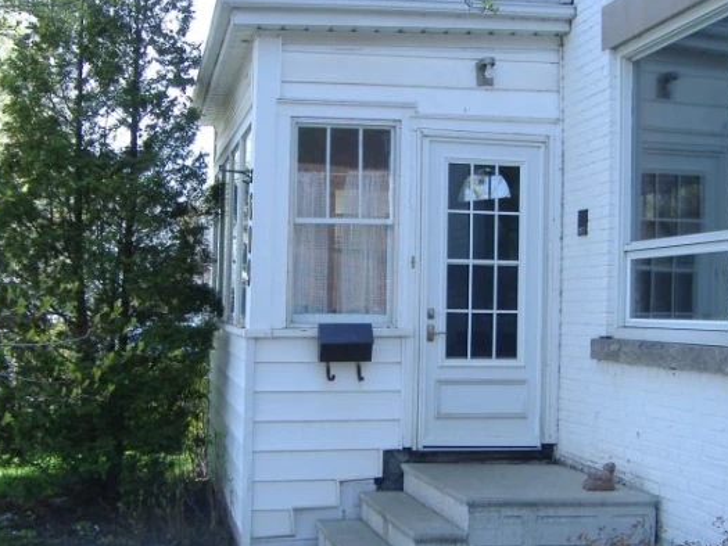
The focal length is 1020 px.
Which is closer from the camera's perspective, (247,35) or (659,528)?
(659,528)

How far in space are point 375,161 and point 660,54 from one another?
6.51ft

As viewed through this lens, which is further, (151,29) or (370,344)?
(151,29)

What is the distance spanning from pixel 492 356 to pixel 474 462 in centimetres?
74

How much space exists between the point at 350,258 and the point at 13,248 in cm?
253

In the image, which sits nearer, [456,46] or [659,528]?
[659,528]

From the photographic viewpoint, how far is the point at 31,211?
7.58 m

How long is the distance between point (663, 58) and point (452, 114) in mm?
1482

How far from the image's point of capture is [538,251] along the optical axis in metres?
7.12

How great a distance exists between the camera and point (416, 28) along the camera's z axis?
22.9 ft

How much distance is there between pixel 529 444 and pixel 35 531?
3670 mm

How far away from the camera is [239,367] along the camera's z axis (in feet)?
23.4

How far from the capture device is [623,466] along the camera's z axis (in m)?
6.14

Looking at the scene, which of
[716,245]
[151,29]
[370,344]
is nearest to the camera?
[716,245]

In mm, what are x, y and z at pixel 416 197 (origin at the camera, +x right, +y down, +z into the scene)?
(359, -514, 6988)

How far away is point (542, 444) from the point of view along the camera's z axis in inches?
278

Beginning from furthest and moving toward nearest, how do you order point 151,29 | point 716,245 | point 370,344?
point 151,29, point 370,344, point 716,245

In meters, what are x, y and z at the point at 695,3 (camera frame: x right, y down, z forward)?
(1.81, -1.47, 5.66)

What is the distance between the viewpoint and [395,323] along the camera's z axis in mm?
6918

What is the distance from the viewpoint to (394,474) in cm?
684

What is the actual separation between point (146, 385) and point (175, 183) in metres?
1.61

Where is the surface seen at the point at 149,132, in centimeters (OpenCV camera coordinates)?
(-167, -109, 796)

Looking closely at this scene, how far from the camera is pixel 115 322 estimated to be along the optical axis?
7561 mm
